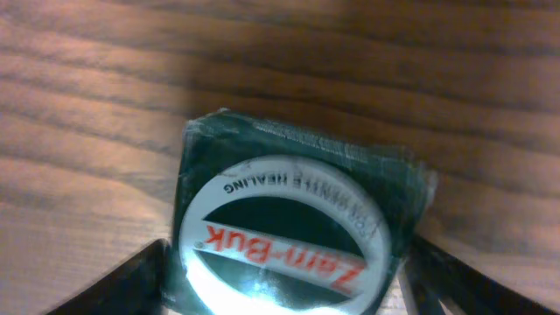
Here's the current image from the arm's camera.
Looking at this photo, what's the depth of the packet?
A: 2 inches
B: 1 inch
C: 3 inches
C
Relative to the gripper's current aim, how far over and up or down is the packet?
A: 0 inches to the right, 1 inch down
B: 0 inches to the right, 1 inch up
B
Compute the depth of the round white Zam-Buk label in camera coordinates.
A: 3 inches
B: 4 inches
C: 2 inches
A
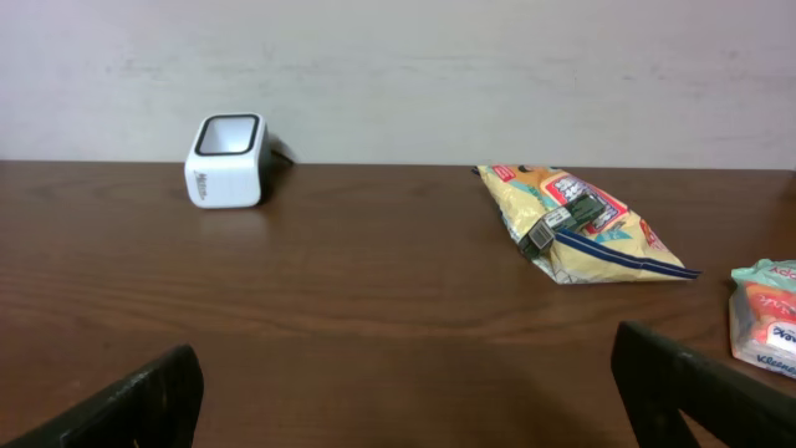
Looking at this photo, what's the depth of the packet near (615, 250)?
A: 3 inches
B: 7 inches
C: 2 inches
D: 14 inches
D
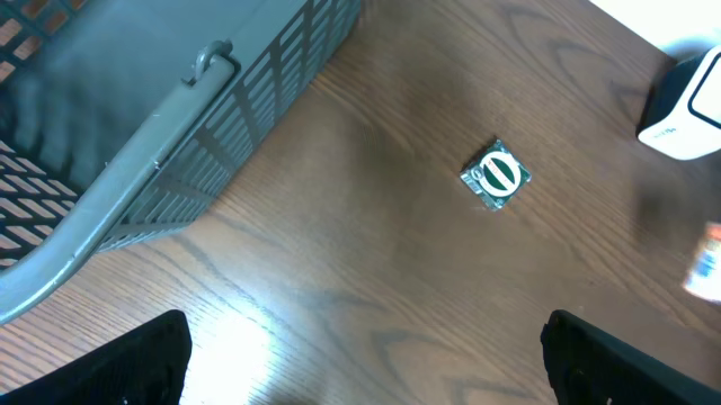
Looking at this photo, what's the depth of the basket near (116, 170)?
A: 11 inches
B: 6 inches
B
